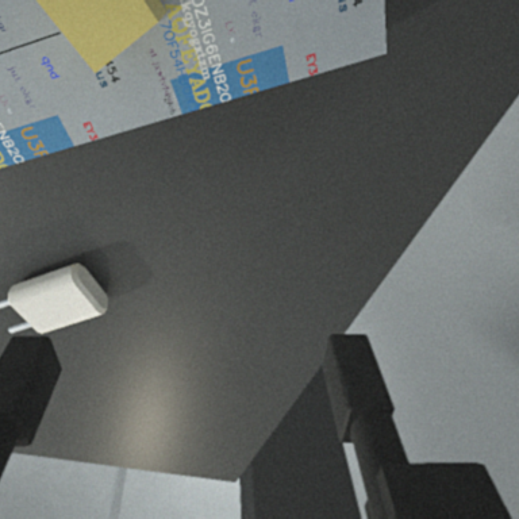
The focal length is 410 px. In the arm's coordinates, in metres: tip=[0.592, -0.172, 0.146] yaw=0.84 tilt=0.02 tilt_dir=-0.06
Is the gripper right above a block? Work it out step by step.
Block: at (103, 25)
Going straight down, the gripper lands at: (204, 173)
Error right in the picture ~ -0.025 m
Error up in the picture ~ 0.067 m
Picture right, in the arm's axes = (cos(yaw), sin(yaw)) = (cos(0.84), sin(0.84)) = (0.667, 0.745)
Picture up, in the arm's axes = (-sin(yaw), cos(yaw)) = (-0.745, 0.667)
Move = error right * picture right + error up * picture up = -0.025 * (0.667, 0.745) + 0.067 * (-0.745, 0.667) = (-0.067, 0.026) m
Target = tip + move = (0.592, -0.172) + (-0.067, 0.026) = (0.525, -0.146) m
Distance to move = sqrt((-0.067)**2 + 0.026**2) = 0.072 m
Lined up (within 0.02 m)? 0.072 >= 0.02, so no
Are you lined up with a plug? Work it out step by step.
Plug: at (56, 299)
Going straight down, the gripper lands at: (204, 173)
Error right in the picture ~ -0.081 m
Error up in the picture ~ -0.065 m
Picture right, in the arm's axes = (cos(yaw), sin(yaw)) = (cos(0.84), sin(0.84)) = (0.667, 0.745)
Picture up, in the arm's axes = (-sin(yaw), cos(yaw)) = (-0.745, 0.667)
Move = error right * picture right + error up * picture up = -0.081 * (0.667, 0.745) + (-0.065) * (-0.745, 0.667) = (-0.006, -0.104) m
Target = tip + move = (0.592, -0.172) + (-0.006, -0.104) = (0.586, -0.276) m
Distance to move = sqrt((-0.006)**2 + (-0.104)**2) = 0.104 m
Lined up (within 0.02 m)? 0.104 >= 0.02, so no
